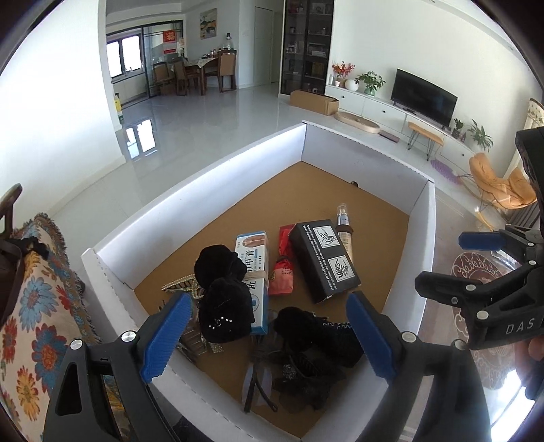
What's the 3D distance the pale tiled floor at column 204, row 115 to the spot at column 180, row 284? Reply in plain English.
Around 8.9 ft, point to point.
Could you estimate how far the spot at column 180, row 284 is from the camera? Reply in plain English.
0.8 ft from the camera.
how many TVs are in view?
There is one TV.
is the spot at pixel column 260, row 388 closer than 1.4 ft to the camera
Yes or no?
Yes
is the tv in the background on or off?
The TV looks off, its screen is dark.
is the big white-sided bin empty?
No, it has a bunch of items in it.
